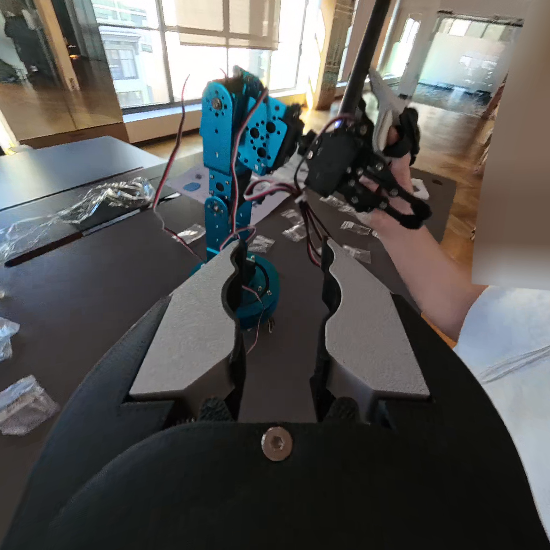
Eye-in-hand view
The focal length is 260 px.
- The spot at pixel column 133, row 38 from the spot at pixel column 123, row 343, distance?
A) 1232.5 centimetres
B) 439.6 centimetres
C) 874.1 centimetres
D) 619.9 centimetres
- B)
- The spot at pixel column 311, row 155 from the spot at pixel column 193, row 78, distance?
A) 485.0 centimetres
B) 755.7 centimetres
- A)
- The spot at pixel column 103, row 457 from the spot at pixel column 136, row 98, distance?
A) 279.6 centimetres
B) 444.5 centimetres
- B)
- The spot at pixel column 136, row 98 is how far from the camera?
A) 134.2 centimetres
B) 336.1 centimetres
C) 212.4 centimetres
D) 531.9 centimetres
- B)
